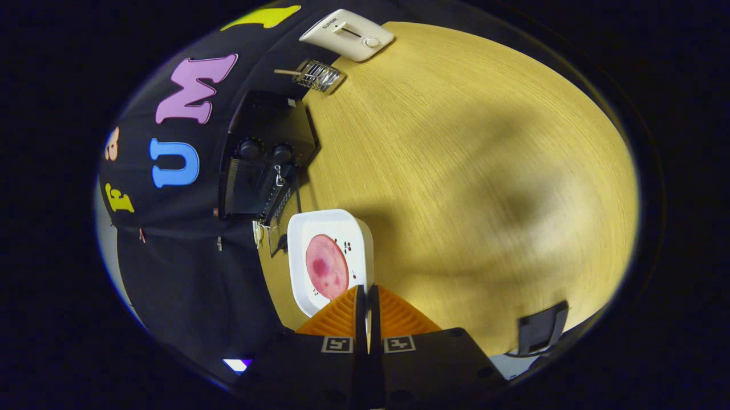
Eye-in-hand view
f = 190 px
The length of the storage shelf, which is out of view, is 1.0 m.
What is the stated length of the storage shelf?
1.0 m
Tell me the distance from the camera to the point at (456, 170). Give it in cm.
17.5 cm
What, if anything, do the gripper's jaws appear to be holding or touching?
The gripper appears to be at the edge of the white dish with the pink design.
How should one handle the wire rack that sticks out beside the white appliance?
Grip it gently by its handle.
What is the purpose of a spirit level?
A spirit level is used to check whether a surface is perfectly horizontal or vertical.
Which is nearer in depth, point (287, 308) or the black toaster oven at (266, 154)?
the black toaster oven at (266, 154)
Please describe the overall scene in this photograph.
A wide-angle view shows a light wood-patterned surface with a white dish bearing a pink design, a black oven-like appliance and a white appliance along one side. Dark fabric behind them is decorated with colourful letters. An orange-and-black gripper is visible at the lower edge.
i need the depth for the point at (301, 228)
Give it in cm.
23.8 cm
